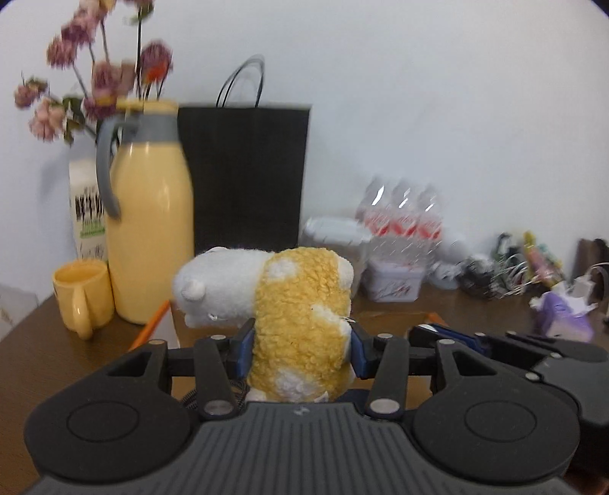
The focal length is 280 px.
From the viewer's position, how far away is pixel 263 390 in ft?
0.38

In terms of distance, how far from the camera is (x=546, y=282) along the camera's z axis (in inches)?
21.96

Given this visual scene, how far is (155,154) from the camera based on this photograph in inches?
12.57

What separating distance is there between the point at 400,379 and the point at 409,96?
62.1cm

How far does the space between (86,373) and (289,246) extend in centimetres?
37.5

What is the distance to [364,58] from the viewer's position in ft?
1.60

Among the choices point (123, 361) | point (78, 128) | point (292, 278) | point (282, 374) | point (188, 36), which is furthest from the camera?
point (188, 36)

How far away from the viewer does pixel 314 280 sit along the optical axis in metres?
0.14

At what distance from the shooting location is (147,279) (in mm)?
345

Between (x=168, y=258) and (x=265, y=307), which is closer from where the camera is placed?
(x=265, y=307)

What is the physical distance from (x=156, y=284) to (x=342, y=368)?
1.053 ft

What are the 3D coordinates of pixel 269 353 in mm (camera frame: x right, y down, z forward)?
(-14, 43, 117)

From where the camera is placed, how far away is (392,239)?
568mm

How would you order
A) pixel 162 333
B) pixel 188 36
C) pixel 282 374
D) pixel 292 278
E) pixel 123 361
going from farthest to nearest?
pixel 188 36 → pixel 162 333 → pixel 292 278 → pixel 282 374 → pixel 123 361

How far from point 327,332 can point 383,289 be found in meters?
0.41

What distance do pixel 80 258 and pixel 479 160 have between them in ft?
2.88

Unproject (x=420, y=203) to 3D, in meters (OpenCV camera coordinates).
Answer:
(0.260, -0.112, 0.581)

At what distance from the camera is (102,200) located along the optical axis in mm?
278

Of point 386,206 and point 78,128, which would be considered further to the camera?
point 386,206

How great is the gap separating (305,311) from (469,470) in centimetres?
9.6

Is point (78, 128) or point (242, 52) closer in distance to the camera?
point (78, 128)

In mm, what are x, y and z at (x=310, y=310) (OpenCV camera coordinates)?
(3, 25, 125)

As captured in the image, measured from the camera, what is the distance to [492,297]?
56.5 centimetres
